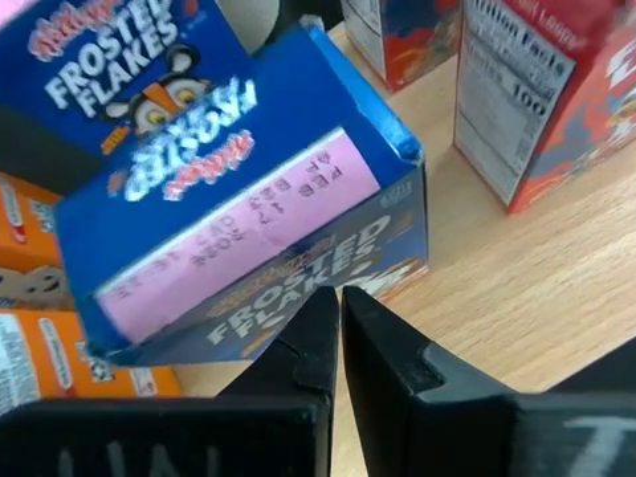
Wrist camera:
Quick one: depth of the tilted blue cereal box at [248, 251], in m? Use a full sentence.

The distance from the camera to the tilted blue cereal box at [248, 251] is 0.083m.

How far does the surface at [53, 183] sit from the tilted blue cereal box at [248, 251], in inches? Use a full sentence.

A string stretched from the tilted blue cereal box at [248, 251] to the surface at [53, 183] would measure 11.6in.

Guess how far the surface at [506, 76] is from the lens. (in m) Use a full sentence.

The camera is separated from the surface at [506, 76] by 0.111m.

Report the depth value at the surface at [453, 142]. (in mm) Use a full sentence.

Along the camera's viewing axis, the surface at [453, 142] is 192mm out.

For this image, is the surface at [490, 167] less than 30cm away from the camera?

yes

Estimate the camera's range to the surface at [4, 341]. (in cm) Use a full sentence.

The distance from the camera to the surface at [4, 341] is 12.9cm.

